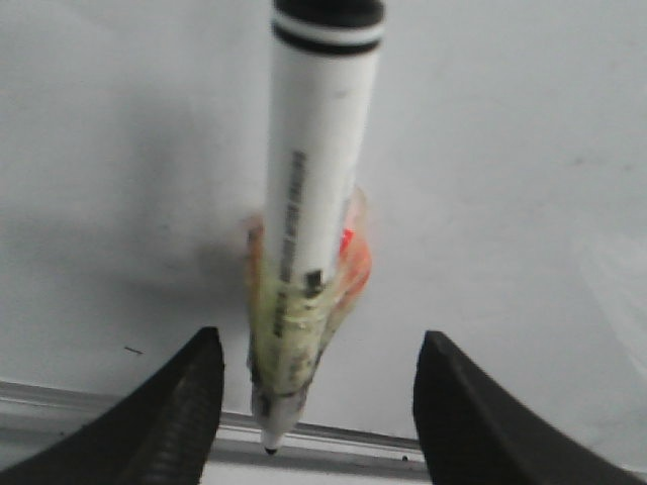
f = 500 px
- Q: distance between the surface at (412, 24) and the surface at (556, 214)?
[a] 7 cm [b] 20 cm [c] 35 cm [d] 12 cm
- [a]
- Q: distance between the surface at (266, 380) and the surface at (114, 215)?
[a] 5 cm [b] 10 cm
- [a]
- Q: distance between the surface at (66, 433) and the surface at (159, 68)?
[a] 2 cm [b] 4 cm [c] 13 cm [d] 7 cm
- [c]
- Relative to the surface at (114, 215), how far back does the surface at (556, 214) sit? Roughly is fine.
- 2 cm.
